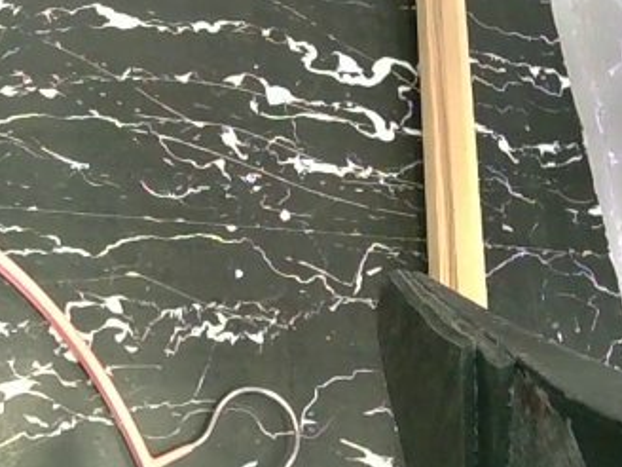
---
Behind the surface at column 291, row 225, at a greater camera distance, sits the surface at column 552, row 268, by 8.5 centimeters.
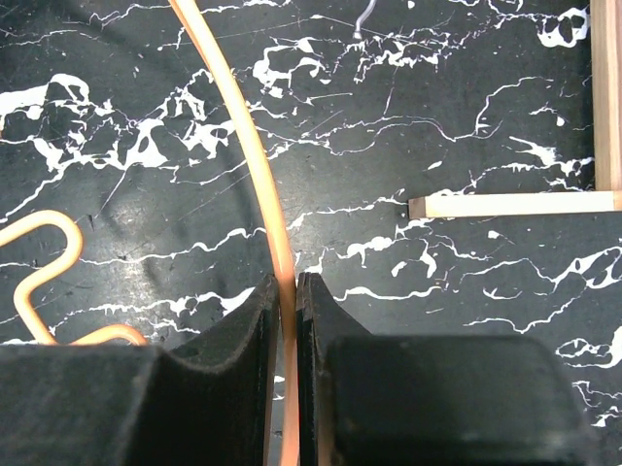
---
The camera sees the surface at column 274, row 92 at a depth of 22.6 centimeters.
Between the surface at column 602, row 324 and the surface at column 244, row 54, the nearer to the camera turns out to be the surface at column 244, row 54.
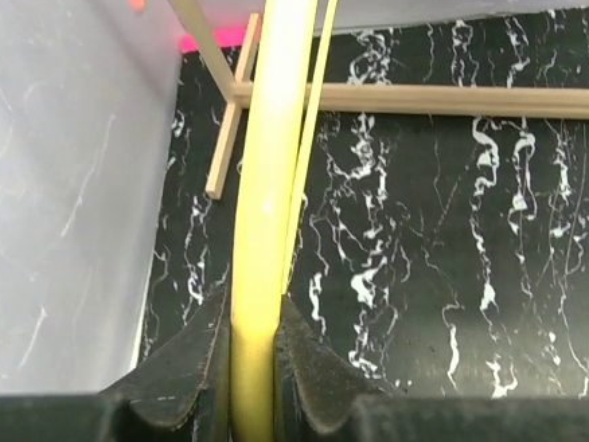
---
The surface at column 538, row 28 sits 65.2 centimeters from the camera.
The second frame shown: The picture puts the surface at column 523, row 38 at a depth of 25.0 centimeters.
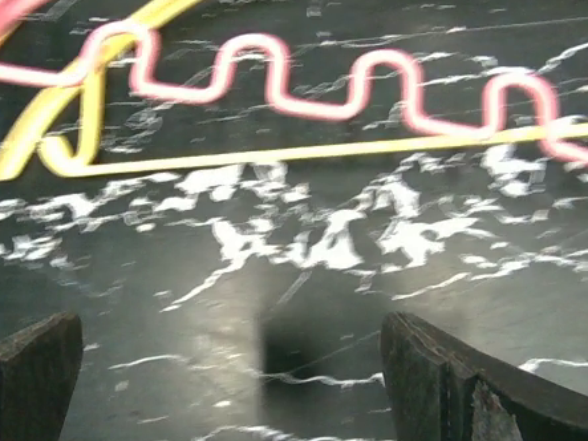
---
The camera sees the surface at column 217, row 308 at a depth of 24.7 centimeters.
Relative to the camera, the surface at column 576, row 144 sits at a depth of 23.5 centimeters.
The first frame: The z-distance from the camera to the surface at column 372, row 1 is 53.3 centimeters.
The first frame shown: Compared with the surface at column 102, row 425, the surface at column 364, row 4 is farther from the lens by 16.8 centimeters.
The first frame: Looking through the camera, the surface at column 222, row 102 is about 45.0 centimeters away.
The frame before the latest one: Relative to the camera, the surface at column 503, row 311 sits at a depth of 53.9 centimeters.
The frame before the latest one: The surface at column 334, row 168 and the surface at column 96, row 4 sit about 31.9 centimeters from each other.
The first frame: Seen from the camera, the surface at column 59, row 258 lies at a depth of 37.4 centimeters.
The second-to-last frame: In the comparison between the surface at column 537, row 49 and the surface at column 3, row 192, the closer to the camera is the surface at column 3, row 192.
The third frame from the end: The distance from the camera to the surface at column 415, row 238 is 23.9 centimeters.
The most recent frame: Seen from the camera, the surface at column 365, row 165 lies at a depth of 24.9 centimeters.
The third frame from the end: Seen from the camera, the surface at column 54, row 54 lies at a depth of 20.9 centimeters.
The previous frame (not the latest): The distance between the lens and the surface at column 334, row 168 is 63.6 centimeters.
